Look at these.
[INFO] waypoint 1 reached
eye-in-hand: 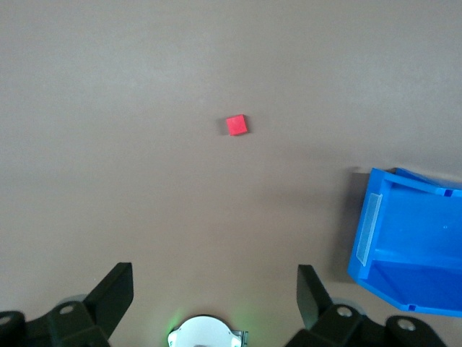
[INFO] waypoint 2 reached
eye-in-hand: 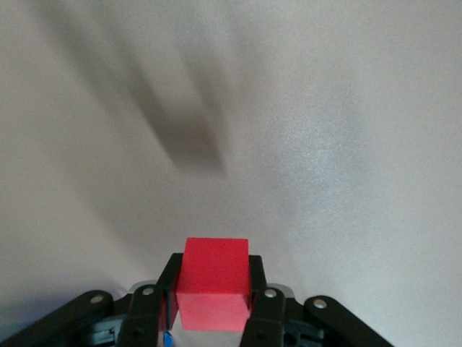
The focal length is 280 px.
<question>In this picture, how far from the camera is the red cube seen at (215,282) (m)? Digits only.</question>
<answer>0.130</answer>
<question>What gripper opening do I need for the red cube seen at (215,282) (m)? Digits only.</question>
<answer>0.034</answer>
